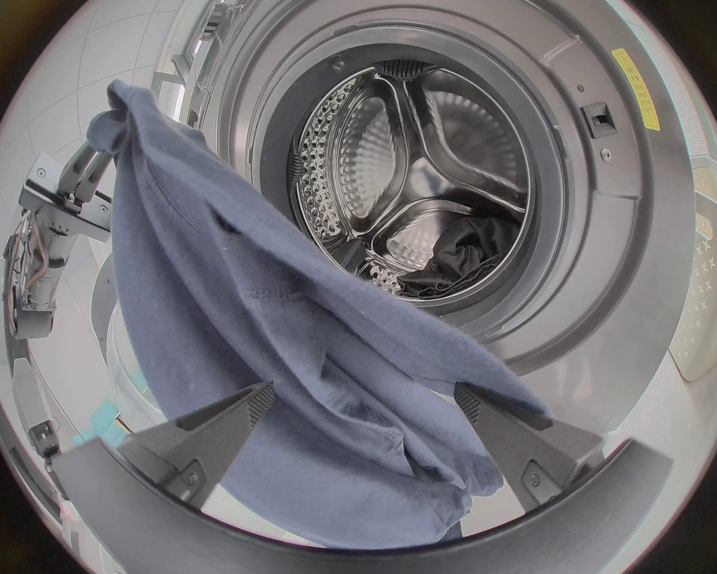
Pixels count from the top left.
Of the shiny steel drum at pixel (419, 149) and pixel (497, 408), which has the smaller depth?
pixel (497, 408)
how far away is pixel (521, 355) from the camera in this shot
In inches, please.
~6.2in
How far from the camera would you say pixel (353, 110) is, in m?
~0.354m
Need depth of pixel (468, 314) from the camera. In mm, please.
~199mm
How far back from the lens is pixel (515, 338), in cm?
~15.3cm
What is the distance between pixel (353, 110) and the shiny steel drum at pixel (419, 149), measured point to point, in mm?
~194mm
